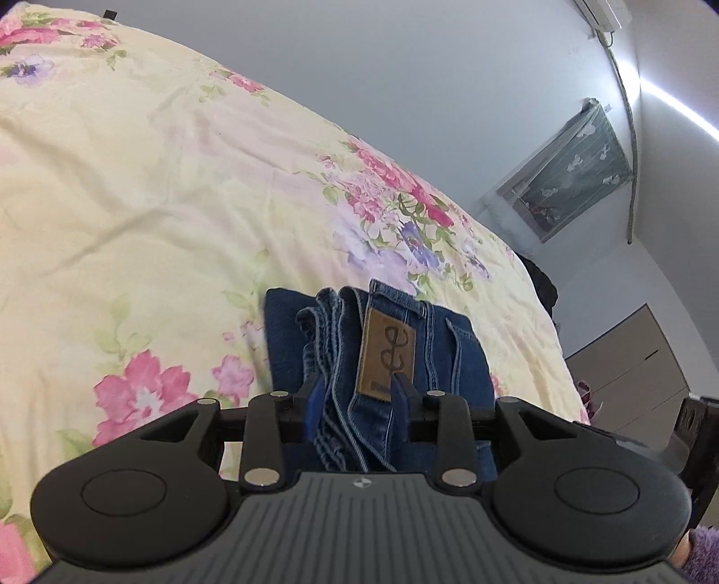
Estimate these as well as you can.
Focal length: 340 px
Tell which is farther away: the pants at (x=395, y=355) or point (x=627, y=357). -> point (x=627, y=357)
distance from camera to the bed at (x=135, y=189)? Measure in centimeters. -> 23.2 cm
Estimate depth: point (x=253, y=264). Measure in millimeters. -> 292 mm
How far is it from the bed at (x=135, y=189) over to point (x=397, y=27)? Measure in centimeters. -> 155.7 cm
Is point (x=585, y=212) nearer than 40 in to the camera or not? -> no
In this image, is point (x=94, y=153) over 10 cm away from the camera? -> yes
